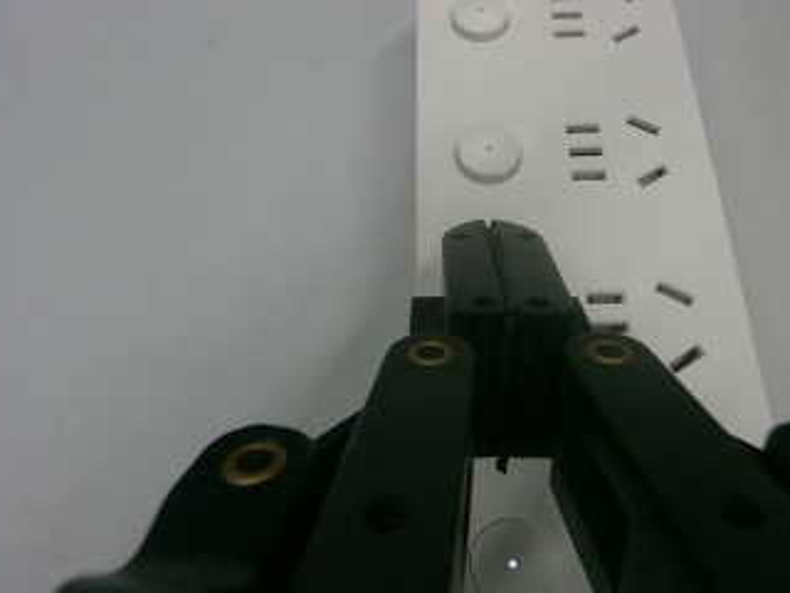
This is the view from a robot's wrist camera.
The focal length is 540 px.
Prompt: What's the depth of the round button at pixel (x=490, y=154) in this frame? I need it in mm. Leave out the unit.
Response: 124

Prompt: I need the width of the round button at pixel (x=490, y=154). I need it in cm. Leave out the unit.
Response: 1.5

